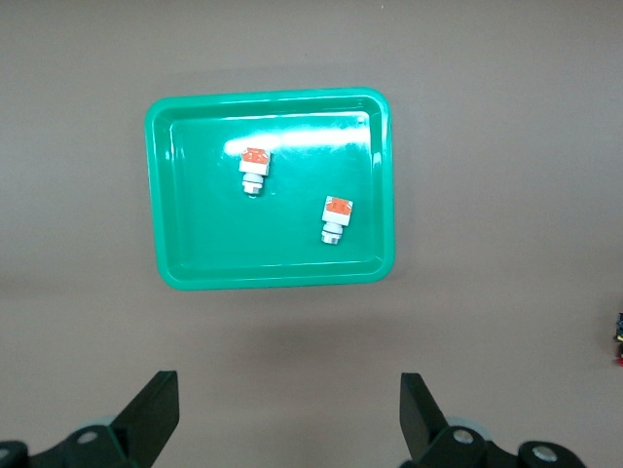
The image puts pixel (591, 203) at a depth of 54 cm.
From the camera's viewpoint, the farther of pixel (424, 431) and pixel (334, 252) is pixel (334, 252).
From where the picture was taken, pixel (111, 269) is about 56 cm away.
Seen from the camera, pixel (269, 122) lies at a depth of 53 cm.
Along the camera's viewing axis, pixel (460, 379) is 57 cm out.
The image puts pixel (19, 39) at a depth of 52 cm.
